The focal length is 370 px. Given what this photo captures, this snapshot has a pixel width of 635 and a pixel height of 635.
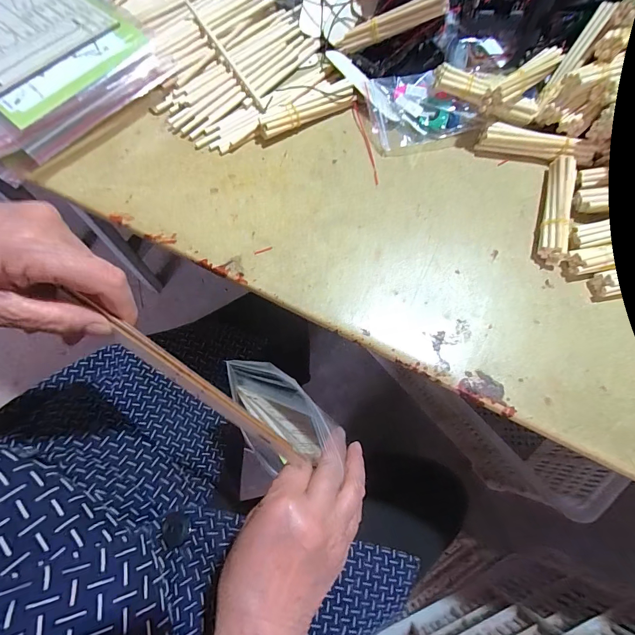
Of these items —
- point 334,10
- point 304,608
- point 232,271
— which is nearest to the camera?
point 304,608

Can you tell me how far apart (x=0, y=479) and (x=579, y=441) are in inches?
13.20

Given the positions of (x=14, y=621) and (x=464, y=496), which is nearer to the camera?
(x=14, y=621)

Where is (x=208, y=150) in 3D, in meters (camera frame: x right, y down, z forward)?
(-0.103, -0.158, 0.349)

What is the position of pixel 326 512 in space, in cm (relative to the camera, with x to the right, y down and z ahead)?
(0.6, 13.1, 24.8)

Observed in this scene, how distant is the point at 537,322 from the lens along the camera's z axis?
28.9 centimetres

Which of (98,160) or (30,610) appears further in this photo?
(98,160)

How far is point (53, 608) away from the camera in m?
0.14

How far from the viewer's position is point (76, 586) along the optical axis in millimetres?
150

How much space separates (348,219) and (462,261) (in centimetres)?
10.3

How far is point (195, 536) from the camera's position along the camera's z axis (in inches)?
12.84

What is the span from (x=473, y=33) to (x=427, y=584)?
82.2 cm

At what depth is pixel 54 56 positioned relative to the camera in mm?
319

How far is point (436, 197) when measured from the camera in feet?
1.09

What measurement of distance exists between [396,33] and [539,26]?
128 millimetres

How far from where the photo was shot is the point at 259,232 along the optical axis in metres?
0.32

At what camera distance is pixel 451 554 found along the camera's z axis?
0.71 m

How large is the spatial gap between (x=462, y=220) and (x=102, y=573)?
0.34 metres

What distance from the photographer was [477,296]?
0.976ft

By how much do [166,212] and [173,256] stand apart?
0.75 metres

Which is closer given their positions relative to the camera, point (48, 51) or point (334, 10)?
point (48, 51)

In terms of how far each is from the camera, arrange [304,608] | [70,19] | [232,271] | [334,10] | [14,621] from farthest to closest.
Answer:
[334,10] → [70,19] → [232,271] → [304,608] → [14,621]

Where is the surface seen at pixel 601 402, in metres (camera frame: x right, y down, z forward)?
(0.206, 0.062, 0.267)
